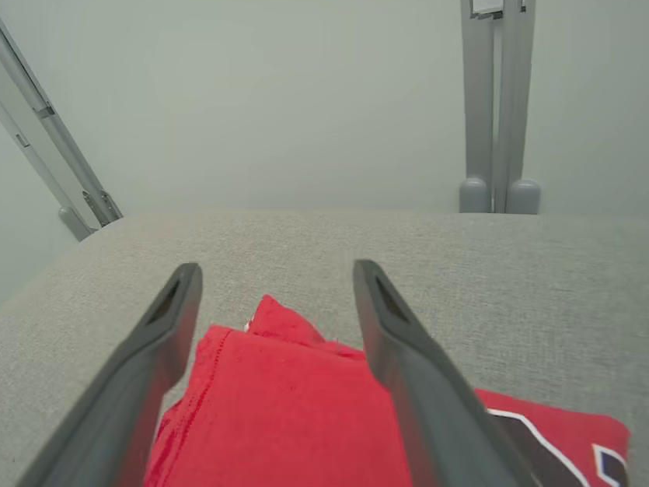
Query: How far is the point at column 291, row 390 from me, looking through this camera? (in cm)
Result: 21.5
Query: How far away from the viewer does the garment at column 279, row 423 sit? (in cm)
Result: 20.1
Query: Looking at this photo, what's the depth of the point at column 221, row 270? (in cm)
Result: 38.2
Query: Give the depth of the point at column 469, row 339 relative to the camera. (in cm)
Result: 26.2
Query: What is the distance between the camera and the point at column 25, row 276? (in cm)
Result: 90.6
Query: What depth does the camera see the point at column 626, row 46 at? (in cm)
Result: 46.4
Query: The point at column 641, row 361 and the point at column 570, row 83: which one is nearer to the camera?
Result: point at column 641, row 361
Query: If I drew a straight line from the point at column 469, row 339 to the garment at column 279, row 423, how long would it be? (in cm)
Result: 13.5
